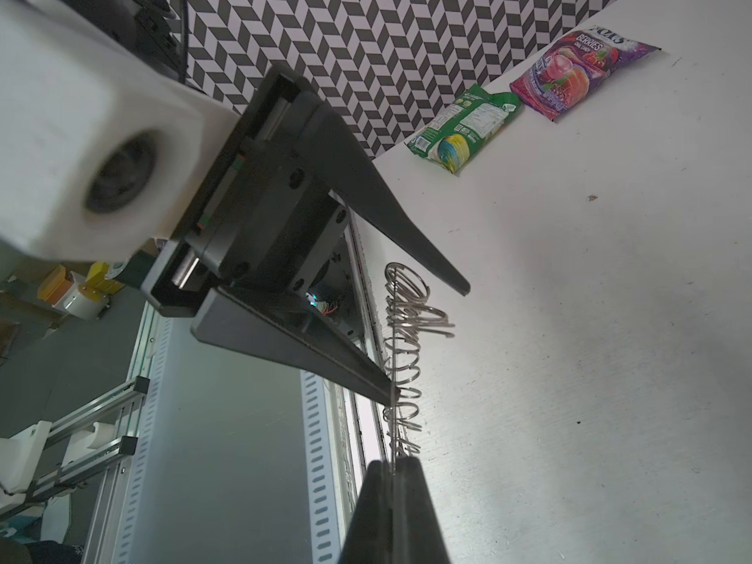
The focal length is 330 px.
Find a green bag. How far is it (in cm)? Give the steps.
Location: (448, 141)
Edges: (429, 159), (496, 93)
Size in the image = sqrt((496 - 429)^2 + (159 - 93)^2) = 94 px
Real size ≈ 15.7 cm
Distance = focal length * real size / size in the image = 330 * 15.7 / 94 = 55.1 cm
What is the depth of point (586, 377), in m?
0.335
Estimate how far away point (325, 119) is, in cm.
11.5
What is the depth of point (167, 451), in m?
0.549
